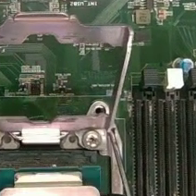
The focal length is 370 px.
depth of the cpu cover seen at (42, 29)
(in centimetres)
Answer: ~17.1cm
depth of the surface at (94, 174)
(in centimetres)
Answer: ~16.4cm
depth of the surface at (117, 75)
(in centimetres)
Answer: ~17.8cm
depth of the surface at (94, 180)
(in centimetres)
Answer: ~16.3cm
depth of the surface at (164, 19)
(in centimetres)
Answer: ~18.1cm
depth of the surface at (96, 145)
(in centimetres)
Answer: ~16.9cm
